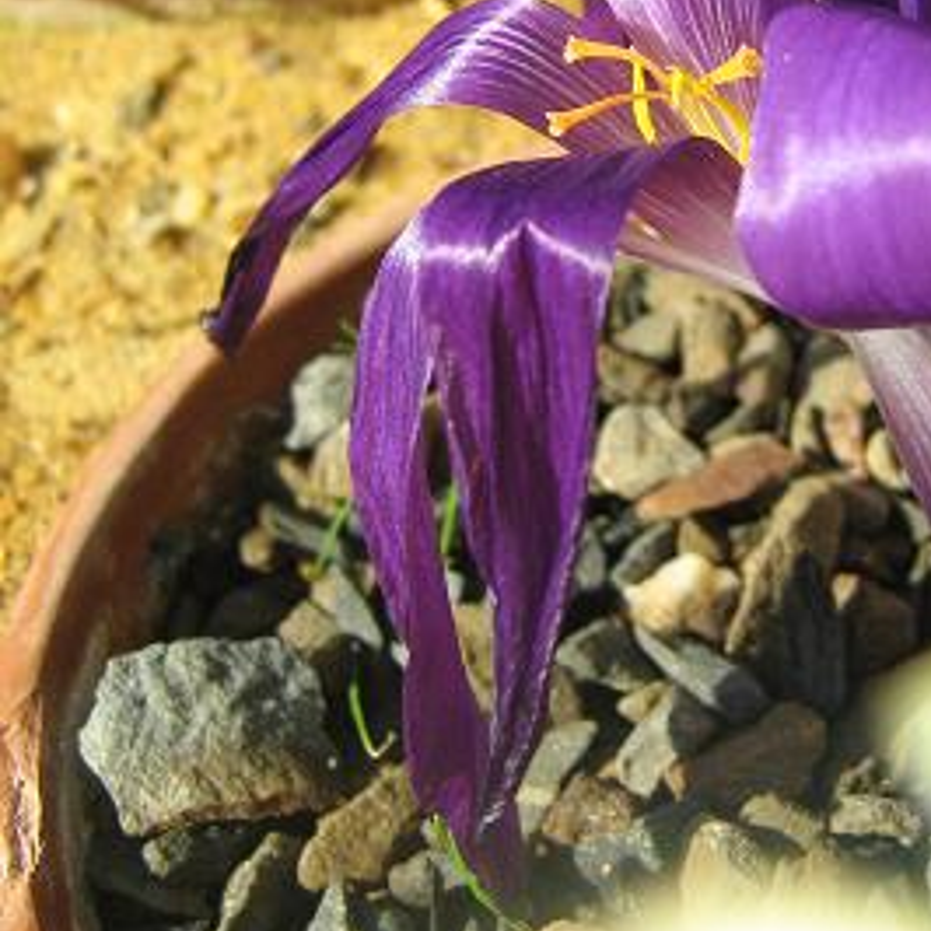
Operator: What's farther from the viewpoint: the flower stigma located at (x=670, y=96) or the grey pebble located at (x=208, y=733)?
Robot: the grey pebble
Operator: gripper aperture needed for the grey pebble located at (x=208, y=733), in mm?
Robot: 20 millimetres
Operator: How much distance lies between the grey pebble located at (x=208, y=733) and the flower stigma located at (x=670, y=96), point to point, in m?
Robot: 0.073 metres
